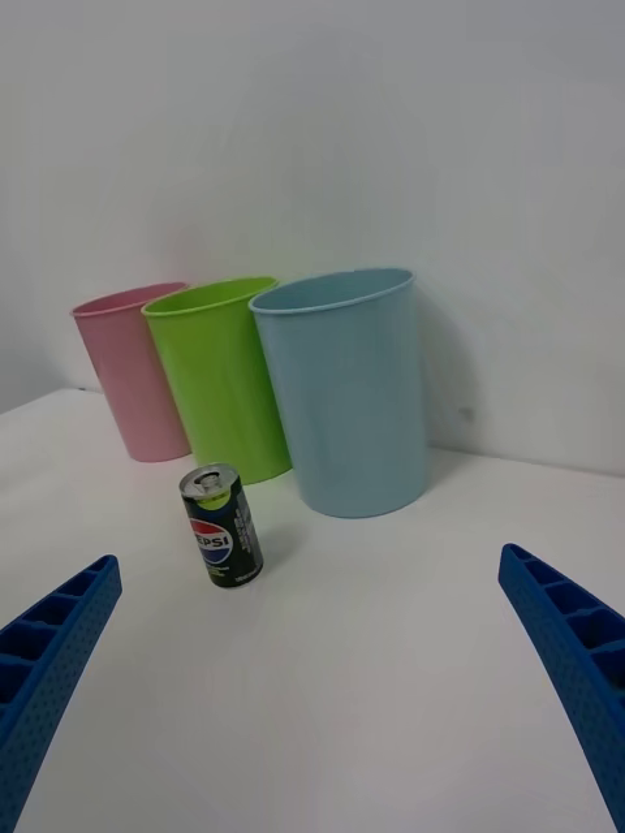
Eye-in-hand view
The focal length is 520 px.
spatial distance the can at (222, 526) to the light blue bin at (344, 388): 16.3 cm.
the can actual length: 11.4 cm.
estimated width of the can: 5.0 cm.
